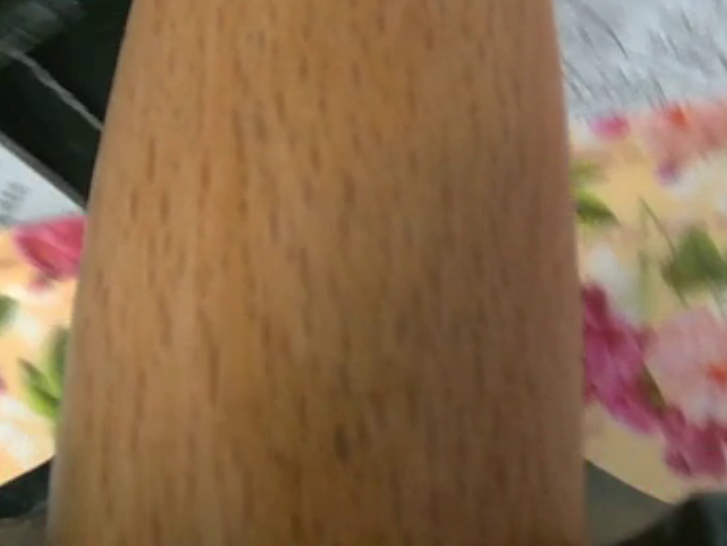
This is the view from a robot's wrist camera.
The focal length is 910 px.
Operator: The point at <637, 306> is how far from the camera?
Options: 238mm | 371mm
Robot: 238mm
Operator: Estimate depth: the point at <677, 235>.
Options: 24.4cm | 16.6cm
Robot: 24.4cm
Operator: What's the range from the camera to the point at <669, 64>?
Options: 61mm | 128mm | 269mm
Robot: 269mm
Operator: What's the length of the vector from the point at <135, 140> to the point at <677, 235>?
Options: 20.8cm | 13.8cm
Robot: 20.8cm
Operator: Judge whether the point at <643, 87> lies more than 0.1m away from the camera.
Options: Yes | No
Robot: Yes
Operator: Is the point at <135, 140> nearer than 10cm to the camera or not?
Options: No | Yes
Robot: Yes
